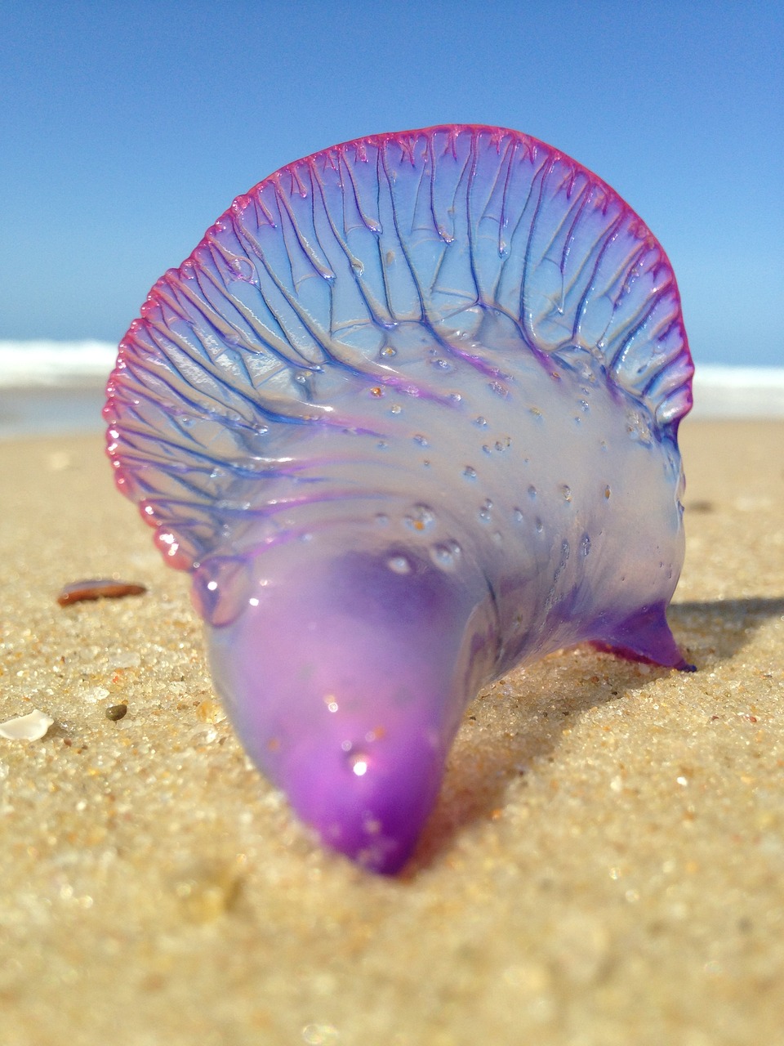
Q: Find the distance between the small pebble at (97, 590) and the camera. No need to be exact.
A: 24 cm
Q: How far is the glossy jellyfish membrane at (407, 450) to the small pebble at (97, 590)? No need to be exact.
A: 9 cm
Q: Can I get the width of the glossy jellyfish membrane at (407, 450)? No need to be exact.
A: 9 cm
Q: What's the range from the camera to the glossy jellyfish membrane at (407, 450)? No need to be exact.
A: 16 cm
